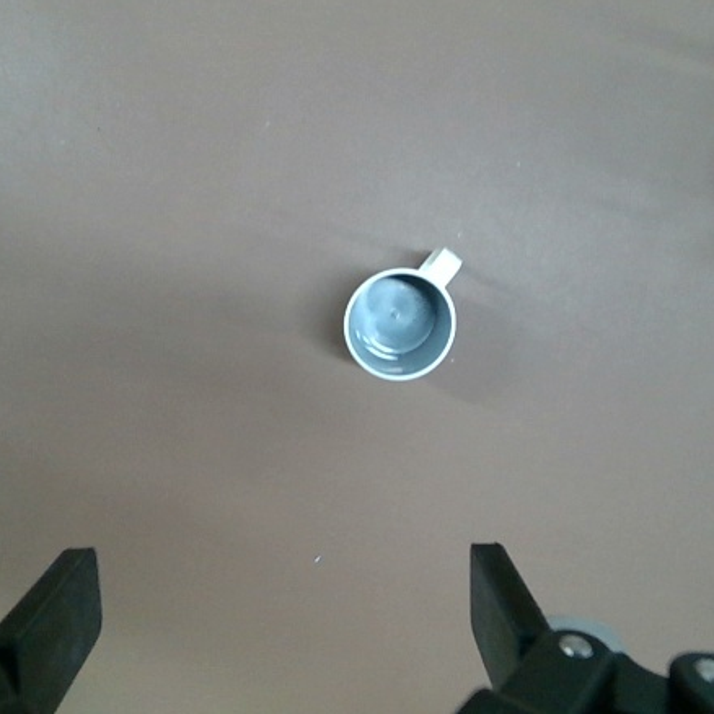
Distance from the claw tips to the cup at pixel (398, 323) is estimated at forty centimetres.
